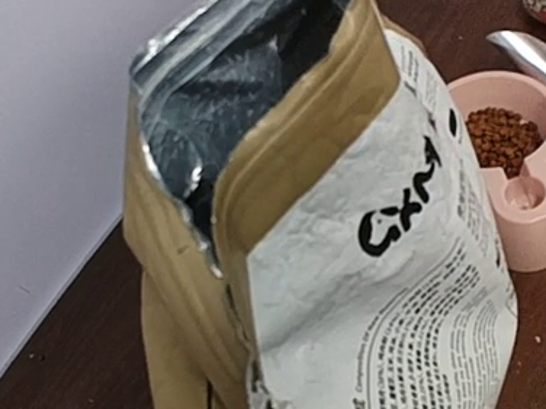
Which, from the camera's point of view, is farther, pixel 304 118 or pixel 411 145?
pixel 411 145

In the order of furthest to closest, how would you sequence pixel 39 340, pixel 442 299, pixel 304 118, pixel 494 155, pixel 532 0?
pixel 39 340 → pixel 532 0 → pixel 494 155 → pixel 442 299 → pixel 304 118

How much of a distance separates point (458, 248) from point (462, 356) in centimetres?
4.4

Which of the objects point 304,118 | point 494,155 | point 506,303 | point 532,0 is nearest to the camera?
point 304,118

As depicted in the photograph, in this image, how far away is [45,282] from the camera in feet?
2.118

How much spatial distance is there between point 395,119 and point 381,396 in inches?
3.20

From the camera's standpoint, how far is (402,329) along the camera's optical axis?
0.148 meters

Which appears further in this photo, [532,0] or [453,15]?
[453,15]

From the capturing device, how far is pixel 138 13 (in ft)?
2.127

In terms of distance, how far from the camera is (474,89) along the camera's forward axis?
1.495ft

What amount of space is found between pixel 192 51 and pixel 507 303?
6.93 inches

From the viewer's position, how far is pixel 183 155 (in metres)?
0.139

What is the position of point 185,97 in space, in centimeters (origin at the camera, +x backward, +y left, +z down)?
(-14.0, 2.6, -3.1)

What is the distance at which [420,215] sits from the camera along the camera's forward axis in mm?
139

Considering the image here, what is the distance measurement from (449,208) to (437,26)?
553 millimetres

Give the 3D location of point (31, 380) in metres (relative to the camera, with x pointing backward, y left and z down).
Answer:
(-0.560, 0.318, 0.230)

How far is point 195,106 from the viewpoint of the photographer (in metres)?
0.142

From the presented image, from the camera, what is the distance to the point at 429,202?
14.1cm

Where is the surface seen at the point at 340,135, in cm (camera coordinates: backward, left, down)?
(-11.3, -1.6, -1.6)

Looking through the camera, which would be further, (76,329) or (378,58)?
(76,329)

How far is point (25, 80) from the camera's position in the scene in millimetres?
565

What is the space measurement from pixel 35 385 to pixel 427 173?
23.24 inches

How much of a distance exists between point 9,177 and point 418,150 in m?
0.592
